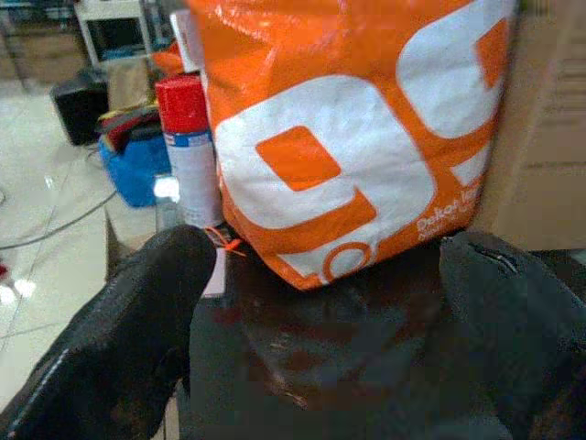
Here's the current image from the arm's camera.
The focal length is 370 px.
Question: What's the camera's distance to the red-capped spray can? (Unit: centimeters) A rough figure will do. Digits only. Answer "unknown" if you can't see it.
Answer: 42

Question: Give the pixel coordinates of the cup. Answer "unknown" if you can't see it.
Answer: unknown

